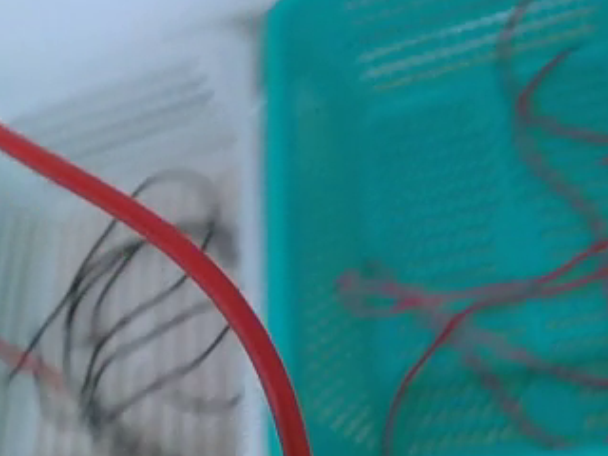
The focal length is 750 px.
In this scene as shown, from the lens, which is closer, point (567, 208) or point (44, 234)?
point (567, 208)

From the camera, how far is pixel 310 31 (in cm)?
52.5

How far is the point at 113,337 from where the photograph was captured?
0.547m

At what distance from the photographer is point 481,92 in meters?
0.547

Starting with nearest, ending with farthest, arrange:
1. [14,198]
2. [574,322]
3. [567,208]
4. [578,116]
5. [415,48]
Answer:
1. [574,322]
2. [567,208]
3. [578,116]
4. [415,48]
5. [14,198]

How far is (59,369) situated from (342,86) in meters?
0.295

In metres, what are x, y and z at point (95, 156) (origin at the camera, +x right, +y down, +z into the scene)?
(-0.166, -0.056, 0.603)

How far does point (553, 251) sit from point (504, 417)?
11.0cm

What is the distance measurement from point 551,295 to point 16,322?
15.33 inches

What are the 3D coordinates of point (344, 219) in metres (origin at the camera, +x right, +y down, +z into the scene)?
(0.027, -0.005, 0.498)

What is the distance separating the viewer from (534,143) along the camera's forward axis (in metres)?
0.509

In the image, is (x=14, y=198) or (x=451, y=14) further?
(x=14, y=198)

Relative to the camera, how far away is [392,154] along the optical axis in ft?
1.796

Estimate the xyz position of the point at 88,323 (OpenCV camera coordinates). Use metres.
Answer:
(-0.163, 0.073, 0.563)

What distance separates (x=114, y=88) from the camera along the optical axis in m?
0.561

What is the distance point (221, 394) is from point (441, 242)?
17.7 cm

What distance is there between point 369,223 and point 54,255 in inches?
10.54

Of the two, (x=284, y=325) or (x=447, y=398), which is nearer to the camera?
(x=284, y=325)

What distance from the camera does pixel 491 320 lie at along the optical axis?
45.4 centimetres

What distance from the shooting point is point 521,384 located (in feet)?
1.400

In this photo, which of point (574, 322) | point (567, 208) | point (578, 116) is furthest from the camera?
point (578, 116)

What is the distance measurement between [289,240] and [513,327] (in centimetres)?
14.7

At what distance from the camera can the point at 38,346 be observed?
56.6cm
